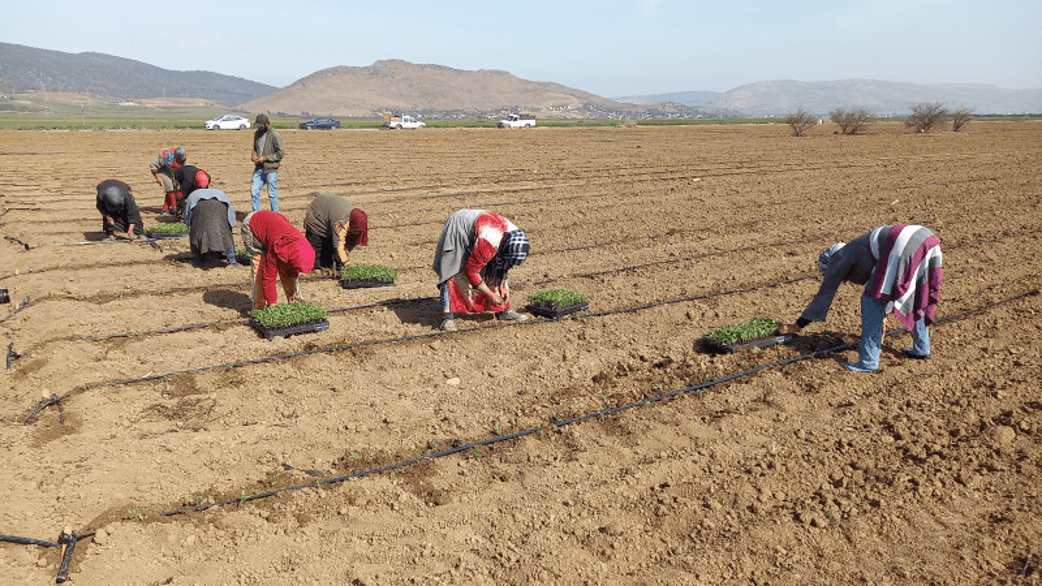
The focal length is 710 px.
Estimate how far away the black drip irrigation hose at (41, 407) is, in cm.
552.3
